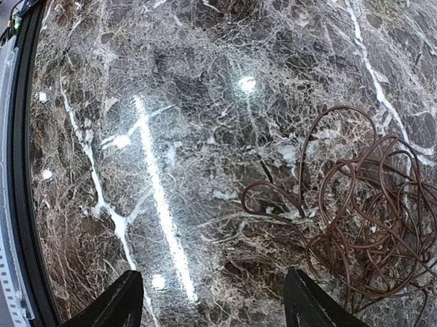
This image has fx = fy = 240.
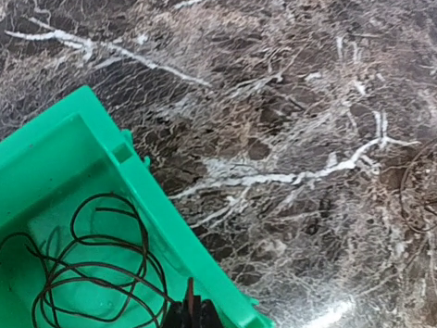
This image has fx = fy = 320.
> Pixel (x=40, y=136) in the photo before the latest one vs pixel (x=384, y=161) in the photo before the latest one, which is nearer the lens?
pixel (x=384, y=161) in the photo before the latest one
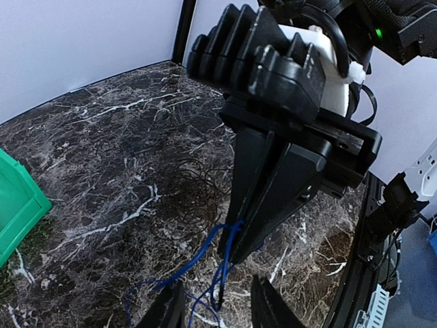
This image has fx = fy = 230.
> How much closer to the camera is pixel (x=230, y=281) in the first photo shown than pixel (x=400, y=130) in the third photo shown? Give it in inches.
12.9 inches
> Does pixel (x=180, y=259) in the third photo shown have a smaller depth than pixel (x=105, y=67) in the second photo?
no
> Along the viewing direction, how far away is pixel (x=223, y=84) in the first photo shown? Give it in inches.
6.5 inches
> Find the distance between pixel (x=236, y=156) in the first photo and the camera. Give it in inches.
6.1 inches
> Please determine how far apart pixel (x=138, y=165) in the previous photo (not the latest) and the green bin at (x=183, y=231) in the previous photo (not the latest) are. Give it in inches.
1.2 inches
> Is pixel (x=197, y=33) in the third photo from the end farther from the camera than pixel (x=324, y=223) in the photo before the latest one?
no
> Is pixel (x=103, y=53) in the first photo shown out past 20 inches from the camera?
no
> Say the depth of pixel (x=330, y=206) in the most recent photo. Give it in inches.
17.3 inches
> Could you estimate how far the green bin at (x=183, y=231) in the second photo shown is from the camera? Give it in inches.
4.7 inches
